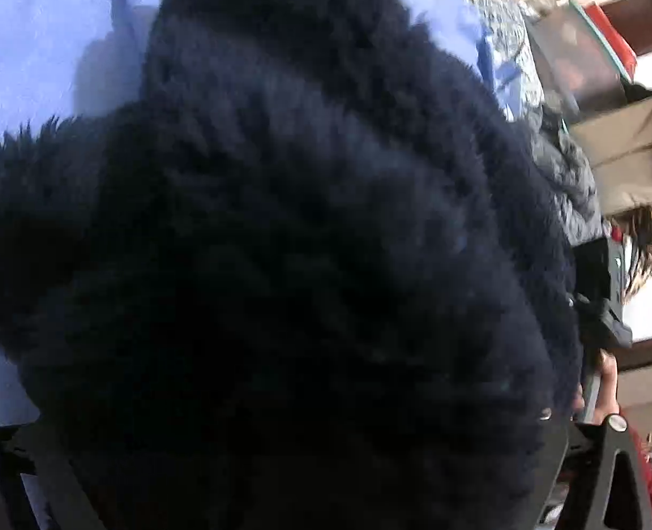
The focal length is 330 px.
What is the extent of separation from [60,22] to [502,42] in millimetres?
770

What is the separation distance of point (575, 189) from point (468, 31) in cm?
34.6

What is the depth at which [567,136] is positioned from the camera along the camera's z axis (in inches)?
17.39

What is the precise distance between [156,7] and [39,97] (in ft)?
0.264

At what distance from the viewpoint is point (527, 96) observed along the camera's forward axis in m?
0.664

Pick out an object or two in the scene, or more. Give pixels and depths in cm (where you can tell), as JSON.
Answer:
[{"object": "dark navy fleece garment", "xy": [295, 234]}, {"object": "dark jacket", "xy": [568, 184], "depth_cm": 43.4}]

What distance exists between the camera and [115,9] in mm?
106

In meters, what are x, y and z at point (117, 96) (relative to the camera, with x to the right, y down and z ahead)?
(-0.088, -0.072, 0.107)

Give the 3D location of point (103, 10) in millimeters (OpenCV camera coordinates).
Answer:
(-112, -131, 102)

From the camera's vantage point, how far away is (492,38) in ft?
1.640

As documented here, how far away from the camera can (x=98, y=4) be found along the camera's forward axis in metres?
0.099

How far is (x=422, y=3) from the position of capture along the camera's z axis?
0.392 metres

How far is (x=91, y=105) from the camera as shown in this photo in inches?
3.87

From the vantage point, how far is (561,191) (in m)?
0.448
